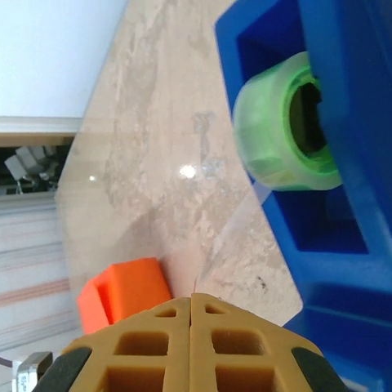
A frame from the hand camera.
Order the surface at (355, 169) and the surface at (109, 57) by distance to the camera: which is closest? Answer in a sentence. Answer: Of the surface at (109, 57) and the surface at (355, 169), the one nearer the lens is the surface at (355, 169).
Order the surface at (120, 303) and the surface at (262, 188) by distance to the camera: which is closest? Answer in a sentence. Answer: Of the surface at (262, 188) and the surface at (120, 303), the one nearer the lens is the surface at (262, 188).
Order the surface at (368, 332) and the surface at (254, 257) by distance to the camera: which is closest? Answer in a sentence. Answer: Of the surface at (254, 257) and the surface at (368, 332), the one nearer the lens is the surface at (368, 332).
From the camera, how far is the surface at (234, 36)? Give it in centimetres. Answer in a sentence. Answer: From where the picture was taken, the surface at (234, 36) is about 12.4 centimeters away.
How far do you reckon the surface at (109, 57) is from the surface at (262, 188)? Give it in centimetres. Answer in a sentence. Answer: The surface at (262, 188) lies at a distance from the surface at (109, 57) of about 37.9 centimeters.
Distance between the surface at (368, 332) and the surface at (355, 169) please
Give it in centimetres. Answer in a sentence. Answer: Taking depth into account, the surface at (368, 332) and the surface at (355, 169) are 5.7 centimeters apart.
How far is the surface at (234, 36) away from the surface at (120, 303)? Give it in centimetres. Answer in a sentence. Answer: Measured point to point, the surface at (234, 36) and the surface at (120, 303) are 25.8 centimeters apart.
